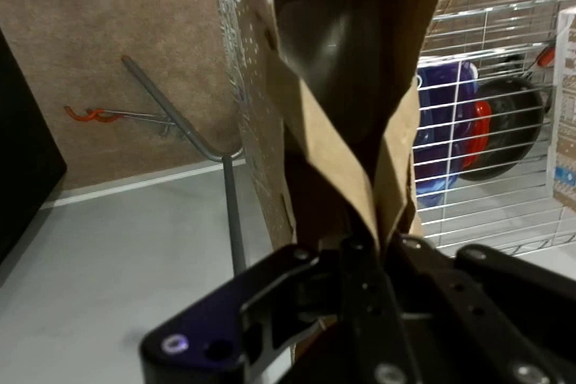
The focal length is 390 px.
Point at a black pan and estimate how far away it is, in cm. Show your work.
Location: (511, 122)
Edge pixels: (497, 174), (515, 76)
Span in pixels = sqrt((515 - 497)^2 + (174 - 76)^2) = 100 px
Real span: about 22.9 cm
Distance = focal length * real span / span in pixels = 390 * 22.9 / 100 = 89.3 cm
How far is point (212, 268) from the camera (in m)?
1.059
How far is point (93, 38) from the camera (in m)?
1.324
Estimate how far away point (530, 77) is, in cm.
87.6
